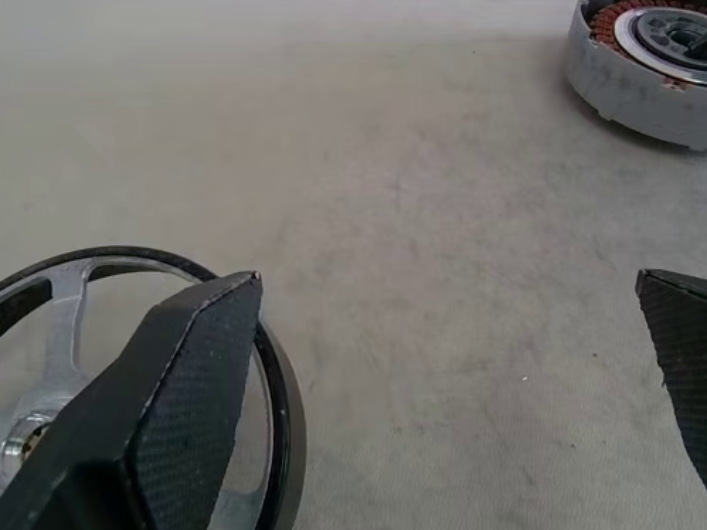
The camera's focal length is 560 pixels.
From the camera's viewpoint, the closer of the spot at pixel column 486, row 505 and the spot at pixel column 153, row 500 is the spot at pixel column 153, row 500.
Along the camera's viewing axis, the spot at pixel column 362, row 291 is 0.127 meters out.
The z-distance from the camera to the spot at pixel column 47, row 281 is 0.101 meters.
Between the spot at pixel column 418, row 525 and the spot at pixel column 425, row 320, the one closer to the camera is the spot at pixel column 418, row 525.
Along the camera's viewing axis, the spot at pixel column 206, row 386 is 0.074 meters out.
